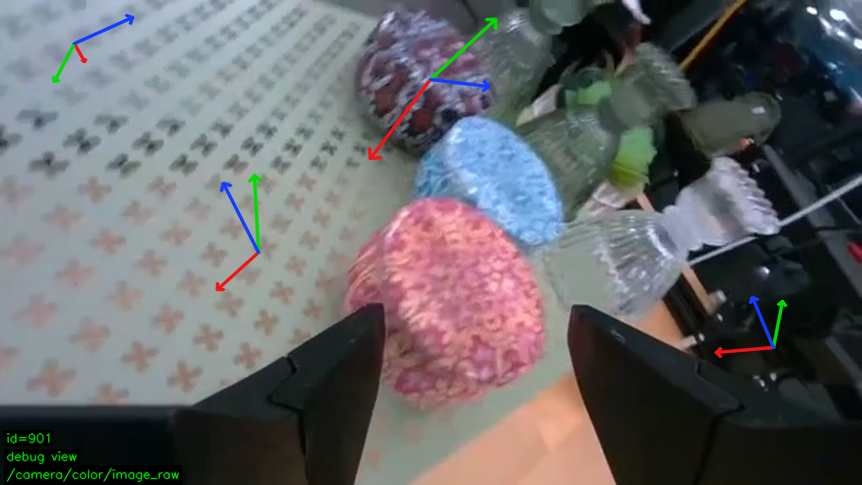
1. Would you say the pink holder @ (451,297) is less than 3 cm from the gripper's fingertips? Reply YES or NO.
YES
